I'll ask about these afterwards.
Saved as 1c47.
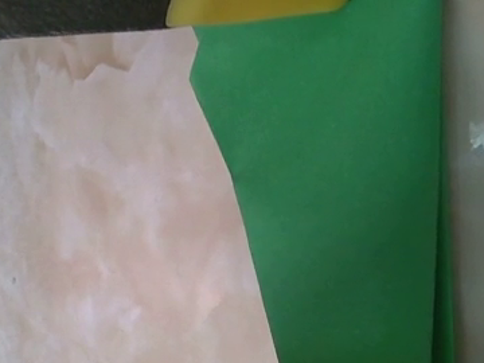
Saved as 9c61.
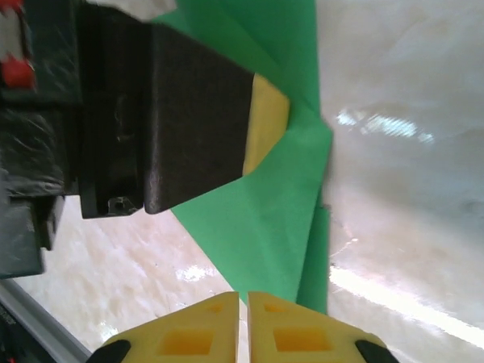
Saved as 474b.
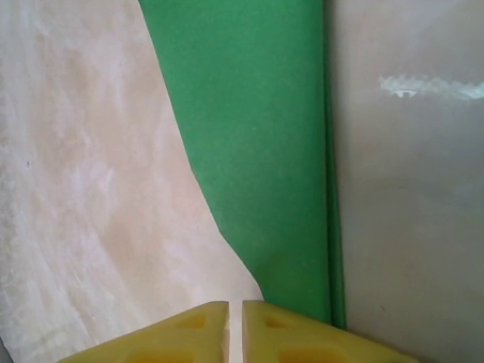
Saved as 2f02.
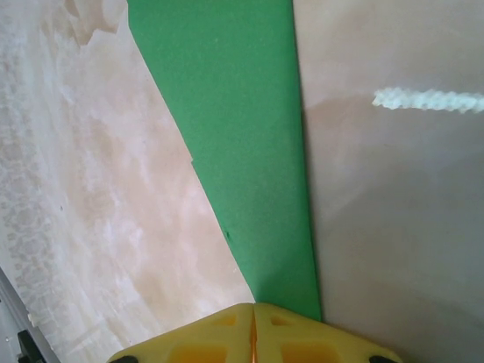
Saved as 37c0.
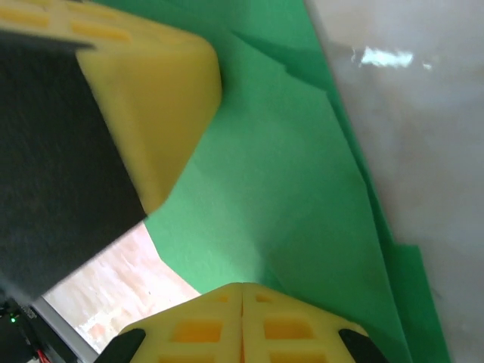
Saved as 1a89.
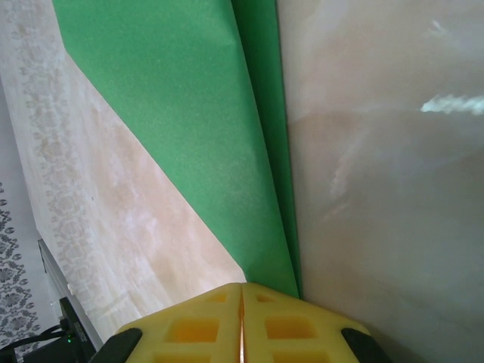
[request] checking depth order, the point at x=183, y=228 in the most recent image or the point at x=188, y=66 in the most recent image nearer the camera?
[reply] The point at x=188, y=66 in the most recent image.
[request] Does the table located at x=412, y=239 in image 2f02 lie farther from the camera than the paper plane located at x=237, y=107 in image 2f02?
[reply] No.
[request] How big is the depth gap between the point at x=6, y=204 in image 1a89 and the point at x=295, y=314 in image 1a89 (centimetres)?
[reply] 48.3 cm.
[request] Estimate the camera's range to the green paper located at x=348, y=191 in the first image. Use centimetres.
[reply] 9.9 cm.
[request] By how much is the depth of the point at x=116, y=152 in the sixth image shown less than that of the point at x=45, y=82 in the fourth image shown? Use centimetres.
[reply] 2.8 cm.
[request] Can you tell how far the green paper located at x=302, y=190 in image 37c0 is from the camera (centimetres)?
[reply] 7.6 cm.
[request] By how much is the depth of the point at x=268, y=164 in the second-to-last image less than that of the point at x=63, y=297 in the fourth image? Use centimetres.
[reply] 17.7 cm.
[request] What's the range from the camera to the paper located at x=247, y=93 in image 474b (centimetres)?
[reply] 8.5 cm.
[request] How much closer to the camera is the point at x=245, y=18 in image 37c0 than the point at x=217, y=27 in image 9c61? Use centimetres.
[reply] 8.3 cm.
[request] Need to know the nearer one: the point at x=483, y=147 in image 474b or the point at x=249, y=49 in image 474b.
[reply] The point at x=483, y=147 in image 474b.
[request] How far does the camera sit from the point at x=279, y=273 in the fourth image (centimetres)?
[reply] 8.2 cm.
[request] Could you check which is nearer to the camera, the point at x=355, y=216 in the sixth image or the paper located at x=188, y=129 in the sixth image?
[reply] The point at x=355, y=216 in the sixth image.
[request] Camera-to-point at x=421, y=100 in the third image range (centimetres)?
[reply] 6.1 cm.
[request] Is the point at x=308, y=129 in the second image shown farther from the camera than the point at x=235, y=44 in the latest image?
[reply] Yes.
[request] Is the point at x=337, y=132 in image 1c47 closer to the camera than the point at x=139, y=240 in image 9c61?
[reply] Yes.
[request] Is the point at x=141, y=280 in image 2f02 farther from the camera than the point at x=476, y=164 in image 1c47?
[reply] Yes.
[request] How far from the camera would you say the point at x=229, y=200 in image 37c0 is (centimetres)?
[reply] 9.3 cm.
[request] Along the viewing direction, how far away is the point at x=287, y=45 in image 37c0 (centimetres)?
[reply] 6.5 cm.
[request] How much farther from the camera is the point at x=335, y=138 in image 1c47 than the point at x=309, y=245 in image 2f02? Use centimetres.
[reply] 2.6 cm.
